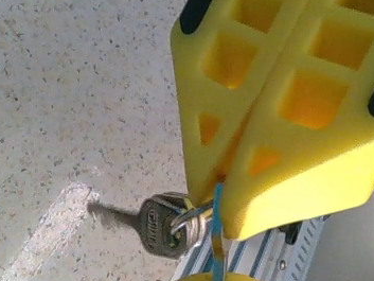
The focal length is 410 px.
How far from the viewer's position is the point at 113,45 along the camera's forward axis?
29.5 centimetres

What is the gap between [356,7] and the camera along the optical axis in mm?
83

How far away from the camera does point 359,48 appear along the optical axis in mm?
77

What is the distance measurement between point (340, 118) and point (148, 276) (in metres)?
0.255

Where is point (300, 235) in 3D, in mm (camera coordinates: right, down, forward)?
(125, 104, 447)

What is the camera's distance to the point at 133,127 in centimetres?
30.2

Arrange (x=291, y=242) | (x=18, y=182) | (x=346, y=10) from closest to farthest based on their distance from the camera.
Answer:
(x=346, y=10), (x=18, y=182), (x=291, y=242)

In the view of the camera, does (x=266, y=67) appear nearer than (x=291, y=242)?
Yes

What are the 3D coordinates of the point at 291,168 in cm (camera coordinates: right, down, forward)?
(1.9, 0.5, 7.5)

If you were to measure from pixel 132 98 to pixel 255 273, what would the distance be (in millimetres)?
204

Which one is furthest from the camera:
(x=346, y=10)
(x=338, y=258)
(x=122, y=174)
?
(x=338, y=258)

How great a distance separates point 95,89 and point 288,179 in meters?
0.225

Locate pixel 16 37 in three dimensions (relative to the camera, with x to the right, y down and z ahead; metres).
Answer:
(-0.099, -0.060, 0.246)

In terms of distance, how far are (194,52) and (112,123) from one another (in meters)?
0.208

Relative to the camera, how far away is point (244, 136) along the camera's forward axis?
80 millimetres

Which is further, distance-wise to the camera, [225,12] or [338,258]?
[338,258]

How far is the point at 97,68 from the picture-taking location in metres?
0.284

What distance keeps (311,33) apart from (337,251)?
0.491 m

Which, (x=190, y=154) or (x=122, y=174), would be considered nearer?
(x=190, y=154)

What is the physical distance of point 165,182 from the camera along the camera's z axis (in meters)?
0.319

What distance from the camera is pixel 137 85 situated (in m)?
0.307

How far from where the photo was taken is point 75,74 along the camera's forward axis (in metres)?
0.272

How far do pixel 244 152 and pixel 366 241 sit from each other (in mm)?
575
